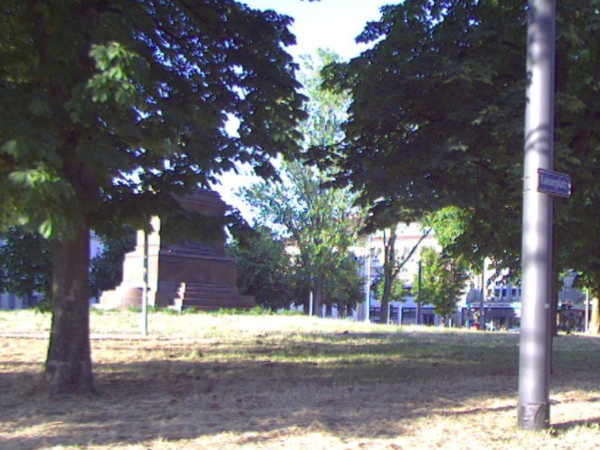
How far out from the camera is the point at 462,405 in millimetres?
10087

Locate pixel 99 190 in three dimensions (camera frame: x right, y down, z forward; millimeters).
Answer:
(-2972, -477, 11999)

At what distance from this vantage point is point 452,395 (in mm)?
10915

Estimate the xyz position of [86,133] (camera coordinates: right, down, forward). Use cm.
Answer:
(-258, -103, 986)

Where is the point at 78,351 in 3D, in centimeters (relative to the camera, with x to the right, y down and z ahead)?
(-274, 151, 977)

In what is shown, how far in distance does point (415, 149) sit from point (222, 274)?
28662 mm

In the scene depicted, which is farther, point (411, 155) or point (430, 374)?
point (430, 374)

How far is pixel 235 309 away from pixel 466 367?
20.7 m

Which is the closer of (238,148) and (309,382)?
(238,148)

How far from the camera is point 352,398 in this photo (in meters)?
10.2

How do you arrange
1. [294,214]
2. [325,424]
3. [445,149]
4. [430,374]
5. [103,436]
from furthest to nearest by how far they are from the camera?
[294,214], [430,374], [445,149], [325,424], [103,436]

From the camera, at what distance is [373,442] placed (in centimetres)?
762

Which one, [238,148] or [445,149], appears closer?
[238,148]

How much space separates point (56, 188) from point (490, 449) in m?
5.08

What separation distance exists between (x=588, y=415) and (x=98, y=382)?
6590 mm

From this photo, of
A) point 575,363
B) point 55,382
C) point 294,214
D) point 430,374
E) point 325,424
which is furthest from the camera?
point 294,214

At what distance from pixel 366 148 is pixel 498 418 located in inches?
182

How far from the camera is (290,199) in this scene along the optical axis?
227ft

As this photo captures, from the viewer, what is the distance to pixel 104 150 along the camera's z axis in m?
8.60

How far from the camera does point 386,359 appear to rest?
15.3 metres

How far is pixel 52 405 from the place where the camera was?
8741mm

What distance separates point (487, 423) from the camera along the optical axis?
9.05 meters

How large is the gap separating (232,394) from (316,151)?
3.81m
